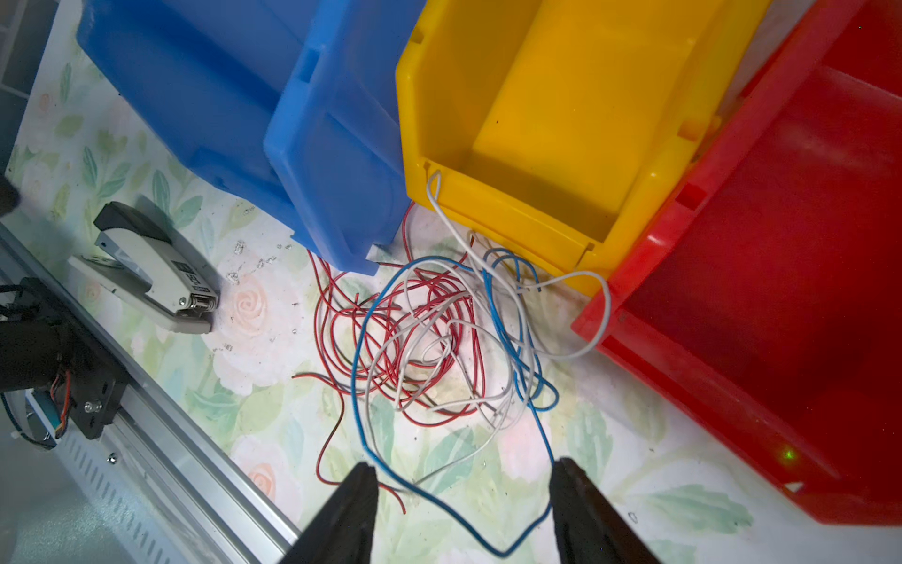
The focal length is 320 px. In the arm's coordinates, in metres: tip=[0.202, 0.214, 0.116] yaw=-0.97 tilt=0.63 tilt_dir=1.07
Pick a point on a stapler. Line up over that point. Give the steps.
Stapler: pixel (145, 273)
Going straight down, the gripper lands at: (509, 397)
Offset right in the picture ≈ -0.294 m
Offset up in the picture ≈ 0.078 m
Picture right, in the arm's axes = (cos(yaw), sin(yaw)) = (cos(-0.97), sin(-0.97)) = (0.565, -0.825)
Picture up, in the arm's axes = (-sin(yaw), cos(yaw)) = (0.825, 0.565)
Move = offset right × picture right + offset up × picture up = -0.294 × (0.565, -0.825) + 0.078 × (0.825, 0.565) = (-0.102, 0.287) m
New position = tip + move = (0.202, 0.214) + (-0.102, 0.287) = (0.100, 0.501) m
Length of the move = √((-0.102)² + 0.287²) = 0.305 m
Lined up before moving (within 0.02 m)? 0.305 ≥ 0.02, so no
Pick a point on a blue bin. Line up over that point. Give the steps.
Blue bin: pixel (258, 85)
Going straight down, the gripper lands at: (509, 397)
Offset right in the picture ≈ -0.167 m
Offset up in the picture ≈ 0.195 m
Picture right, in the arm's axes = (cos(yaw), sin(yaw)) = (cos(-0.97), sin(-0.97)) = (0.565, -0.825)
Picture up, in the arm's axes = (-sin(yaw), cos(yaw)) = (0.825, 0.565)
Move = offset right × picture right + offset up × picture up = -0.167 × (0.565, -0.825) + 0.195 × (0.825, 0.565) = (0.067, 0.248) m
New position = tip + move = (0.202, 0.214) + (0.067, 0.248) = (0.269, 0.462) m
Length of the move = √(0.067² + 0.248²) = 0.257 m
Lined up before moving (within 0.02 m)? 0.257 ≥ 0.02, so no
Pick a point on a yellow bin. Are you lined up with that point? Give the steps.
Yellow bin: pixel (559, 100)
Going straight down, the gripper lands at: (509, 397)
Offset right in the picture ≈ 0.032 m
Offset up in the picture ≈ 0.166 m
Picture right, in the arm's axes = (cos(yaw), sin(yaw)) = (cos(-0.97), sin(-0.97)) = (0.565, -0.825)
Picture up, in the arm's axes = (-sin(yaw), cos(yaw)) = (0.825, 0.565)
Move = offset right × picture right + offset up × picture up = 0.032 × (0.565, -0.825) + 0.166 × (0.825, 0.565) = (0.155, 0.067) m
New position = tip + move = (0.202, 0.214) + (0.155, 0.067) = (0.357, 0.281) m
Length of the move = √(0.155² + 0.067²) = 0.169 m
Lined up (within 0.02 m)? 0.169 ≥ 0.02, so no
